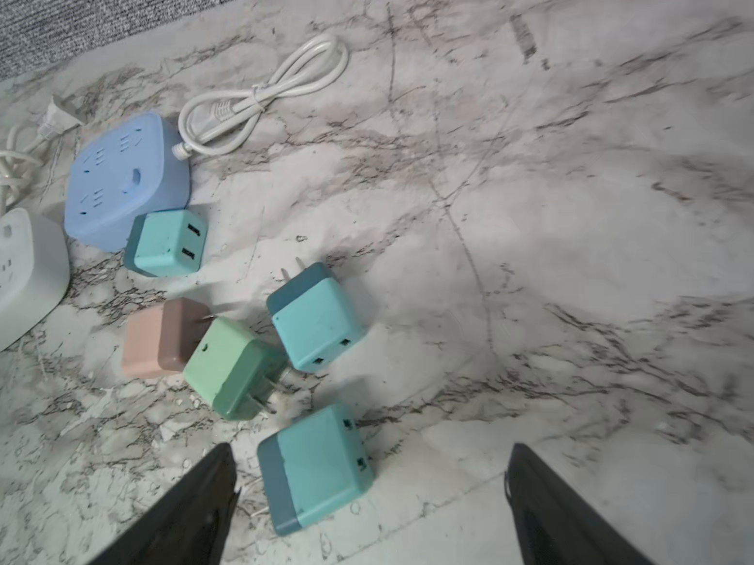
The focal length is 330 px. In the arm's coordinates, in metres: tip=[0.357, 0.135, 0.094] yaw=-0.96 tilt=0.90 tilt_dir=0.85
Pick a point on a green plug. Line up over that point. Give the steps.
Green plug: pixel (229, 369)
Going straight down, the gripper lands at: (414, 446)
Offset right in the picture ≈ -0.095 m
Offset up in the picture ≈ 0.036 m
Picture right, in the arm's axes = (cos(yaw), sin(yaw)) = (cos(-0.96), sin(-0.96)) = (0.574, -0.819)
Picture up, in the arm's axes = (-sin(yaw), cos(yaw)) = (0.819, 0.574)
Move = offset right * picture right + offset up * picture up = -0.095 * (0.574, -0.819) + 0.036 * (0.819, 0.574) = (-0.025, 0.098) m
Target = tip + move = (0.357, 0.135) + (-0.025, 0.098) = (0.332, 0.233) m
Distance to move = sqrt((-0.025)^2 + 0.098^2) = 0.101 m
Already lined up (within 0.02 m)? 0.101 >= 0.02, so no
